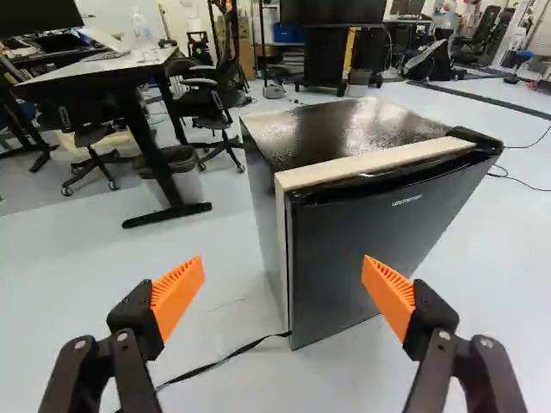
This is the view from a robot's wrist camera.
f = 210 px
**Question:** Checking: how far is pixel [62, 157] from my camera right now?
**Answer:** Approximately 86 in.

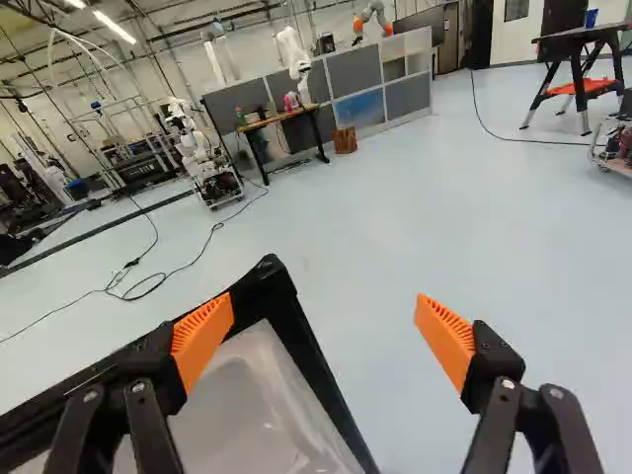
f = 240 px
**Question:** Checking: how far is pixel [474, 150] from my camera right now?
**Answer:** Approximately 95 in.

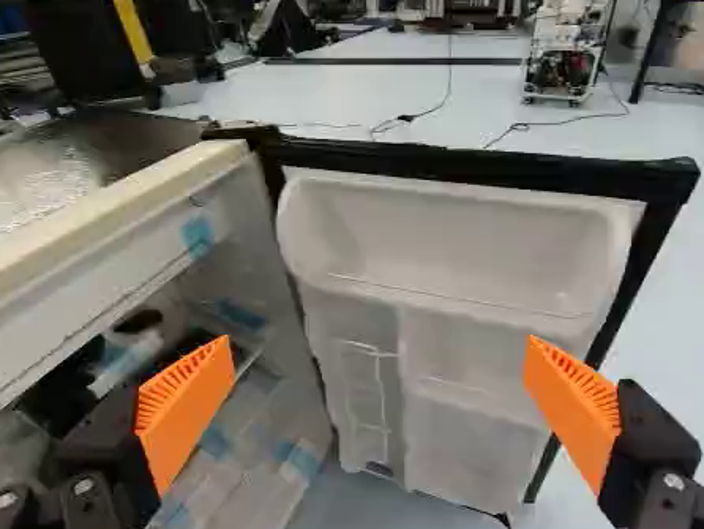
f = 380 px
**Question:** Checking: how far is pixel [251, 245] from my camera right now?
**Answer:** Approximately 24 in.

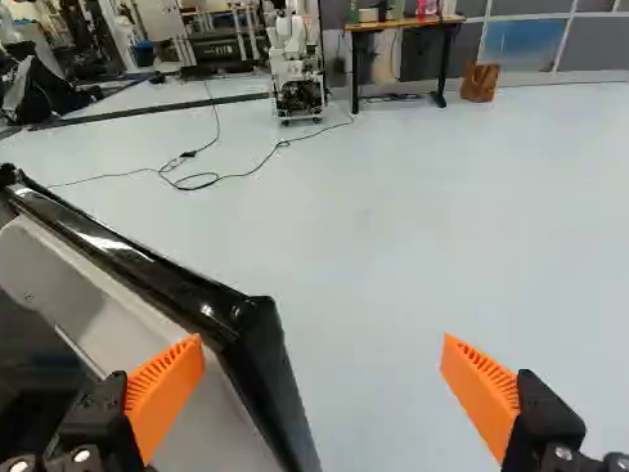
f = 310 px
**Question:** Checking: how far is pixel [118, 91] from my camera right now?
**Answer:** Approximately 223 in.

